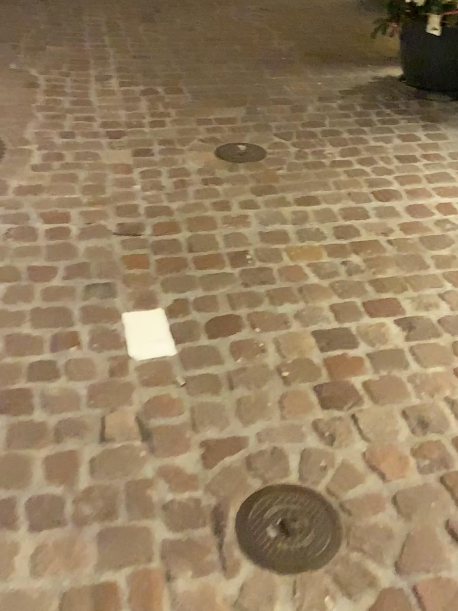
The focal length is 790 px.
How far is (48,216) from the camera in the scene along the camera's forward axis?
2564mm

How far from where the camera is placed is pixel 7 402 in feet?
5.95

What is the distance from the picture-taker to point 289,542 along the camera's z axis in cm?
153

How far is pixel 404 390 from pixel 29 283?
1070mm

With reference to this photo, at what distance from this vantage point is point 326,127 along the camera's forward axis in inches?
131

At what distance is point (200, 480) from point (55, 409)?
0.38 metres

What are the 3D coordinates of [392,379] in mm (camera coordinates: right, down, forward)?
(397, 179, 1913)

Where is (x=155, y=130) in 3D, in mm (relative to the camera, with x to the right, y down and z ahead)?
(-308, -728, 3245)

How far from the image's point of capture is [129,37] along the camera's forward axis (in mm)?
4355

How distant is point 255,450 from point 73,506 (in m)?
0.40

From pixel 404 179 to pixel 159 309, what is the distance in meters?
1.21

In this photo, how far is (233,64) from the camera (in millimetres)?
4046

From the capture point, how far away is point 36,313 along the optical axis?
211cm

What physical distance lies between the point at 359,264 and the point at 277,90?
1.65 metres

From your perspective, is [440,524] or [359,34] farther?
[359,34]

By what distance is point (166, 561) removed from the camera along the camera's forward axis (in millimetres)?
1496

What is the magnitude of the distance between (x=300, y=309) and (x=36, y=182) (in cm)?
116

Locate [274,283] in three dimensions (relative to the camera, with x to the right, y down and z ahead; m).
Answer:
(0.13, -0.06, 2.26)

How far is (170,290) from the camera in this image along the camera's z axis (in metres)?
2.23
